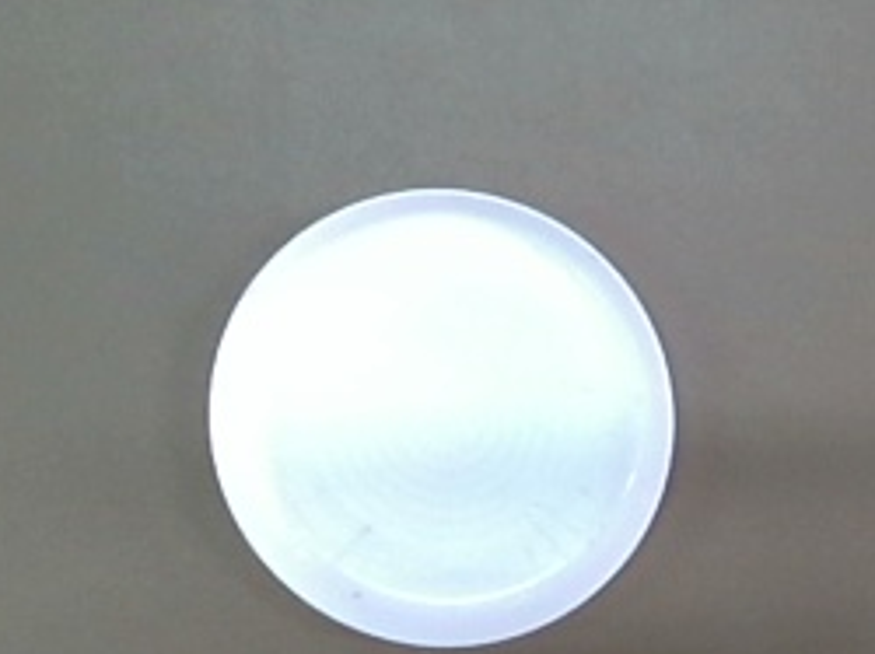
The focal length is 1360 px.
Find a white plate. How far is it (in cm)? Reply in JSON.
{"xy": [439, 375], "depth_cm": 55.0}
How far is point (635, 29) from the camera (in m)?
0.533
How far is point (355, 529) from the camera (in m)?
0.558
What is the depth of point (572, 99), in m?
0.537
